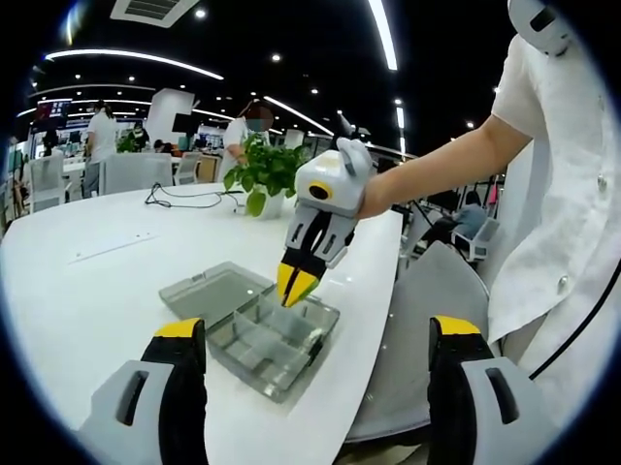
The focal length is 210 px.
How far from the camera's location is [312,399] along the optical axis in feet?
0.590

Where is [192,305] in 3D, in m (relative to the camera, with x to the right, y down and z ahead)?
(-0.175, 0.106, 0.241)

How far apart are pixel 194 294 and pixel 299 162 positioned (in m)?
0.571

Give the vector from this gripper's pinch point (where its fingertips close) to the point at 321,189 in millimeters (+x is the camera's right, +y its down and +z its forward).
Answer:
(3, -102, 91)

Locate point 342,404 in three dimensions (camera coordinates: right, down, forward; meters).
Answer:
(0.032, 0.206, 0.178)

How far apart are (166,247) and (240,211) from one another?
0.399m

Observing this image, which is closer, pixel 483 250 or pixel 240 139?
pixel 240 139

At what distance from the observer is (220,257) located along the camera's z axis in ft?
1.420

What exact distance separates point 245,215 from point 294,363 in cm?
62.2

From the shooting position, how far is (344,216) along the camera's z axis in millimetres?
243

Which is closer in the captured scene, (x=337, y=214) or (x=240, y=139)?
(x=337, y=214)

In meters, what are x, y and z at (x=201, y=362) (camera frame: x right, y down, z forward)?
(-0.051, 0.059, 0.067)

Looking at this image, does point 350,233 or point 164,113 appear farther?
point 164,113

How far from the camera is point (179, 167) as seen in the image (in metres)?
2.153

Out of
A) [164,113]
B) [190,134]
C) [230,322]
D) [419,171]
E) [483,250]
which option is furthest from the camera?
[164,113]

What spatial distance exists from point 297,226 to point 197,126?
402.5cm

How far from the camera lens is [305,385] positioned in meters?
0.199

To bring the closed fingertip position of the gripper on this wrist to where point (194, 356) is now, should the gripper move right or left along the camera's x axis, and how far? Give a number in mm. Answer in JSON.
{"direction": "left", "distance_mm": 53}

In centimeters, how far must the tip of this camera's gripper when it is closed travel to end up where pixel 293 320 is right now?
21.2

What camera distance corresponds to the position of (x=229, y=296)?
0.945 feet

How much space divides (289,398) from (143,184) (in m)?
1.200

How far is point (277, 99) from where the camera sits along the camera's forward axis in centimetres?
434.0

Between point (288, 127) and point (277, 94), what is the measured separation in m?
1.375

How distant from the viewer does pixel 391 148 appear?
5.359 m

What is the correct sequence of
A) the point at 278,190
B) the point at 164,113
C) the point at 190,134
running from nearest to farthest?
the point at 278,190
the point at 190,134
the point at 164,113

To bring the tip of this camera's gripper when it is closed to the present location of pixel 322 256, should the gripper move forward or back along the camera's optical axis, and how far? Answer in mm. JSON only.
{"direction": "forward", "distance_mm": 116}

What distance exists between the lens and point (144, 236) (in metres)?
0.400
